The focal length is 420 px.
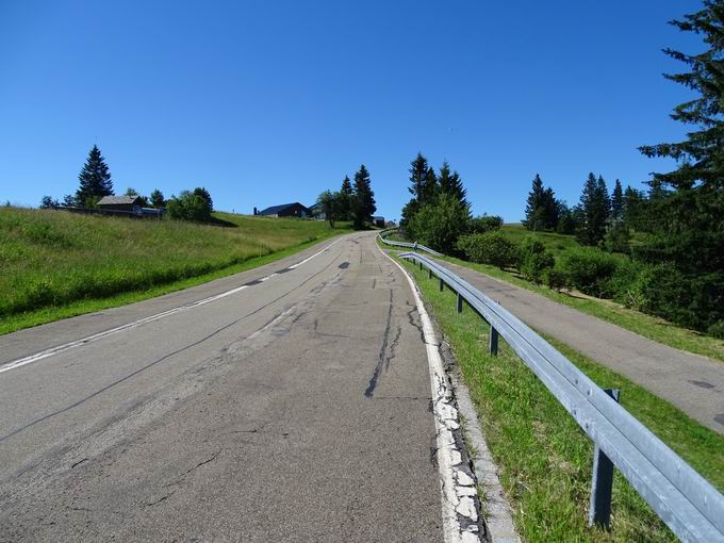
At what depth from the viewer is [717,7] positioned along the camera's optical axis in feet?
59.0

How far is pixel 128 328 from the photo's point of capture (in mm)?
8438

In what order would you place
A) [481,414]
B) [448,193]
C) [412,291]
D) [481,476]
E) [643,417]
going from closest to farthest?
[481,476], [481,414], [643,417], [412,291], [448,193]

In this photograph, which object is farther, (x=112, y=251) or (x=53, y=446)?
(x=112, y=251)

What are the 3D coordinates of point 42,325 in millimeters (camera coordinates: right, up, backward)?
(-6867, -1154, -9094)

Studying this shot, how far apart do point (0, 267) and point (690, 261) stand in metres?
25.6

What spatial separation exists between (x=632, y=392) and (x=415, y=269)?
574 inches

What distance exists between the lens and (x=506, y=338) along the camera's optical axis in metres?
5.63

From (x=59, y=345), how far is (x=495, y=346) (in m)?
7.21

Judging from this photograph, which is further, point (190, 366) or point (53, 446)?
point (190, 366)

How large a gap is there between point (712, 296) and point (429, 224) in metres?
23.7

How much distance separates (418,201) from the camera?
68062mm

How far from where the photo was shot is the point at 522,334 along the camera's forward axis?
501 centimetres

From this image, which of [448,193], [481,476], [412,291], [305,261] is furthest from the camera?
[448,193]

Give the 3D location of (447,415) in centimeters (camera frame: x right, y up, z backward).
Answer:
(87, -147, -432)

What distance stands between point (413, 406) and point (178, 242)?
2583 centimetres

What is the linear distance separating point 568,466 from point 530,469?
331 mm

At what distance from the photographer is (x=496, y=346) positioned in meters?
6.60

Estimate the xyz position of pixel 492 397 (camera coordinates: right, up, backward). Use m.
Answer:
(1.46, -1.42, -4.75)

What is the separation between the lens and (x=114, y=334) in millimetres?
7883

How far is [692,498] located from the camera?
6.22 ft

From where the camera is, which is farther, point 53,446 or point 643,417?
point 643,417

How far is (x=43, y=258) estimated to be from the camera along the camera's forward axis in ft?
49.7
